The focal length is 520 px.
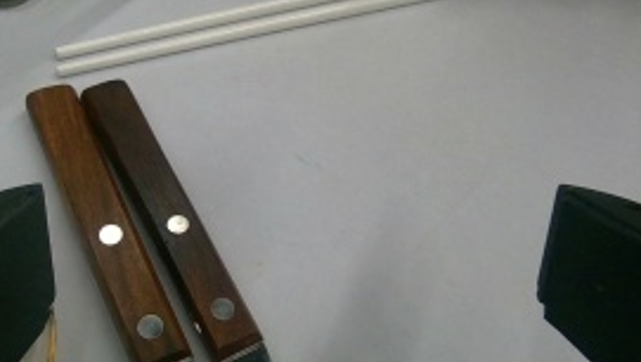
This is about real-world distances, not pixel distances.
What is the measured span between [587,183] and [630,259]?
5.32 inches

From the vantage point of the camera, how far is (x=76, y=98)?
15.5 centimetres

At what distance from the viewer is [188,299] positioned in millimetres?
128

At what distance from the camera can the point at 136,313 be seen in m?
0.12

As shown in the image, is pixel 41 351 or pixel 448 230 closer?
pixel 41 351

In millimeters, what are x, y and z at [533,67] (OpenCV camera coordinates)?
(92, -50, 237)

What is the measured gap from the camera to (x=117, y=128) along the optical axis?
0.15m

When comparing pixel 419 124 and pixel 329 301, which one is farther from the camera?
pixel 419 124

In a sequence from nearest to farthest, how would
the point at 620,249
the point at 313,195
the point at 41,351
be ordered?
the point at 620,249 → the point at 41,351 → the point at 313,195

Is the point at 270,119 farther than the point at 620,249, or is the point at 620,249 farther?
the point at 270,119

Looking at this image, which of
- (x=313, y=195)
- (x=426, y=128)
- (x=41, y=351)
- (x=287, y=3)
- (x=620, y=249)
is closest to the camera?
(x=620, y=249)

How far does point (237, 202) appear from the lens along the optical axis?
0.518ft

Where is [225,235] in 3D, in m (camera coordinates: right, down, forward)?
(-0.028, 0.016, 0.150)

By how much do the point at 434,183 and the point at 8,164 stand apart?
138mm

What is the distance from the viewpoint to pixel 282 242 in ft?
0.50

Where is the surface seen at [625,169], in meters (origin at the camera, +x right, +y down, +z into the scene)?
(0.112, -0.005, 0.208)

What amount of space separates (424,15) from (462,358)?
16.0cm

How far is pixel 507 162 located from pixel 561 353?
0.228 feet

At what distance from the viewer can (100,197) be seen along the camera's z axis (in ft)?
0.44

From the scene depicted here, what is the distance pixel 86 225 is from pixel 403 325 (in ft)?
0.29

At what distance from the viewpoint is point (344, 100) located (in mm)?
197

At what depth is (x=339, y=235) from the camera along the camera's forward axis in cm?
15.9

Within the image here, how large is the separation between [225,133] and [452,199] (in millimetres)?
79
